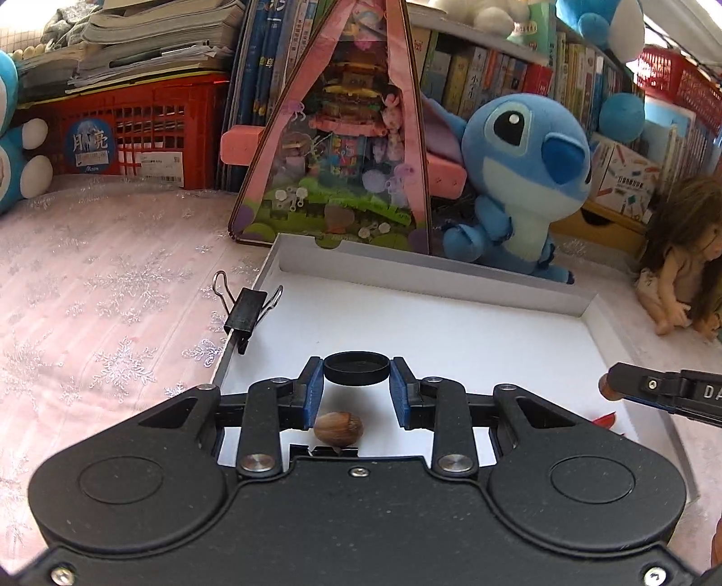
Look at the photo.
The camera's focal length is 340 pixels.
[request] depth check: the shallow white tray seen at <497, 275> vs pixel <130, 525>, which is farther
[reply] shallow white tray seen at <497, 275>
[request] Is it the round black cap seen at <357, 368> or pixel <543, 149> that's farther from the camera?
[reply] pixel <543, 149>
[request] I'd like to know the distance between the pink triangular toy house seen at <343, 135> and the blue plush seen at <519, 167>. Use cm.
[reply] 15.2
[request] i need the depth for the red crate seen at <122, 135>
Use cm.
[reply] 30.4
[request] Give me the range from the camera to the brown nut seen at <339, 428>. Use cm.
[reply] 14.9
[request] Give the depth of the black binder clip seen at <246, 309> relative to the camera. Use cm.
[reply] 17.6
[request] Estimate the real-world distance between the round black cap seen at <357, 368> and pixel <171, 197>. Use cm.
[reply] 29.8
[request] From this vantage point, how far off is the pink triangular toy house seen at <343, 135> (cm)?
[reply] 25.9
